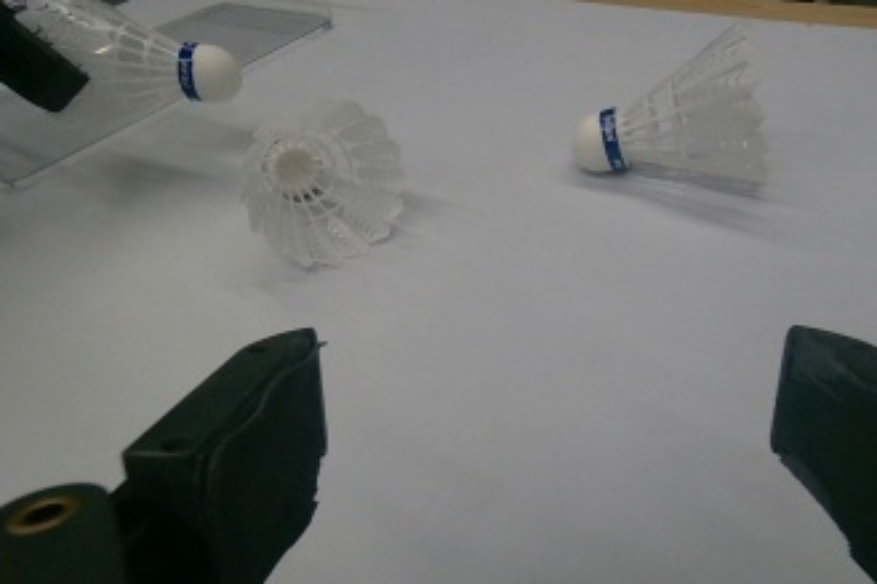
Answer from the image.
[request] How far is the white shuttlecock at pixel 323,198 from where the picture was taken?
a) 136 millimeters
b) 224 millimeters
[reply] b) 224 millimeters
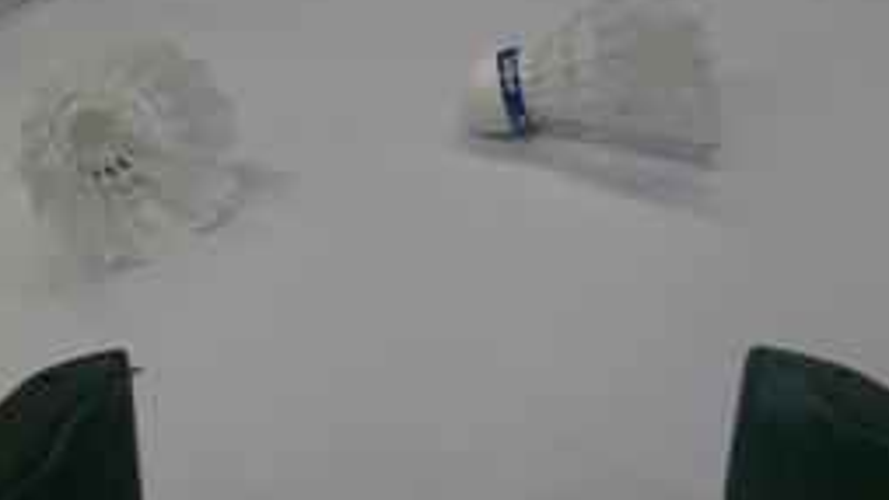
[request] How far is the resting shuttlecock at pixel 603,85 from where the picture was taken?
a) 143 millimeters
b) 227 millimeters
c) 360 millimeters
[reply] b) 227 millimeters
